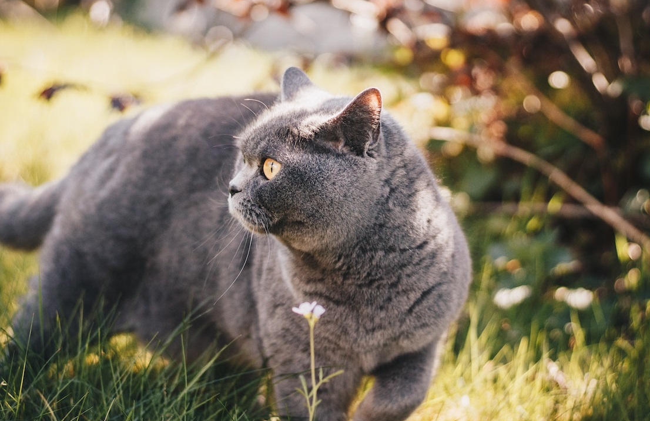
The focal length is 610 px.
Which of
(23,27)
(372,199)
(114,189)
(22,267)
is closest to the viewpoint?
(372,199)

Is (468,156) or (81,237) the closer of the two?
(81,237)

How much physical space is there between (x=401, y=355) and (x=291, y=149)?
0.63 metres

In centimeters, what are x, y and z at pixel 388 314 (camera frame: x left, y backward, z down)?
(-16, -156, 27)

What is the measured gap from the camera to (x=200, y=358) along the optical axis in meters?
1.84

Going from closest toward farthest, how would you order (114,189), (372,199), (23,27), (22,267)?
1. (372,199)
2. (114,189)
3. (22,267)
4. (23,27)

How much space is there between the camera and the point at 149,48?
585cm

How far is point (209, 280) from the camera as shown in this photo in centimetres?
197

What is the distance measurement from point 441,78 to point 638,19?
0.97 m

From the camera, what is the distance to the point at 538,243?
267 cm

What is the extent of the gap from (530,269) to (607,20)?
1307 millimetres

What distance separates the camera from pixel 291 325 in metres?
1.66

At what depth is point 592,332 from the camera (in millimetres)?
2427

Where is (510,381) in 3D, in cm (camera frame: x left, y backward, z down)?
(-62, -204, 58)

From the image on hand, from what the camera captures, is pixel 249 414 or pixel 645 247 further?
pixel 645 247

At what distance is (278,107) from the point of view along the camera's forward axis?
1.75 m

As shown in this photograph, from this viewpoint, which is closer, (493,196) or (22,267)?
(22,267)

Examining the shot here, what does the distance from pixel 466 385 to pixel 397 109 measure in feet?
5.44

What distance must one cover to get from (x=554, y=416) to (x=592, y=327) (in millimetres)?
658

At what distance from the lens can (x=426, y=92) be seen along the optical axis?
3.36 metres

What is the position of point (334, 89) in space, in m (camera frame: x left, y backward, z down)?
(-0.07, -4.42, -0.88)

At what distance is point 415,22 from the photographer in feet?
10.7

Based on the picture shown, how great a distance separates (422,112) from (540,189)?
2.50 feet
